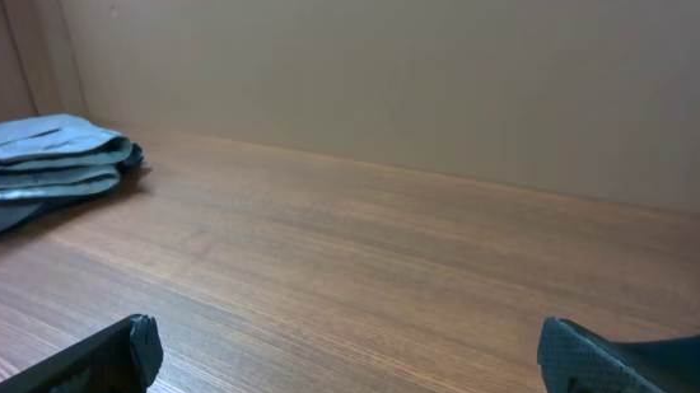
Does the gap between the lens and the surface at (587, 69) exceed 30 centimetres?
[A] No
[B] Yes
B
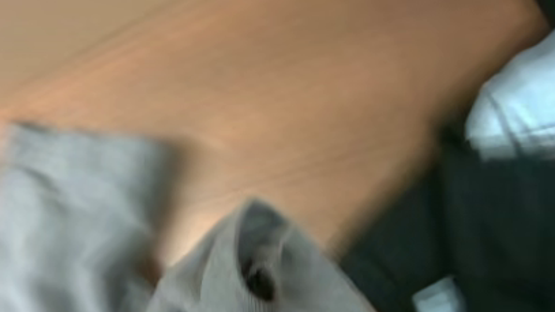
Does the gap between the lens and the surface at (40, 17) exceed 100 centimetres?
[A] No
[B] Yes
A
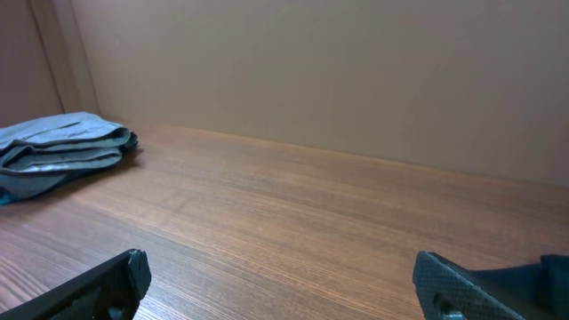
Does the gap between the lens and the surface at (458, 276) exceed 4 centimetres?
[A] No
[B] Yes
B
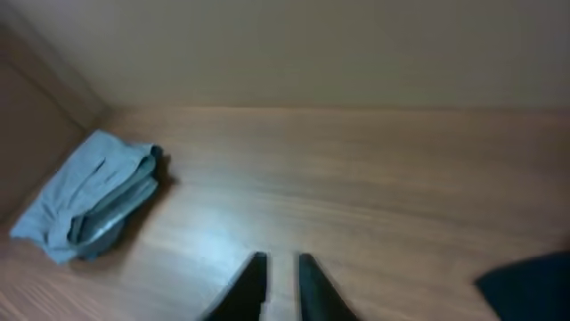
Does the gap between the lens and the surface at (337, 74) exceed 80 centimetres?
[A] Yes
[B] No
B
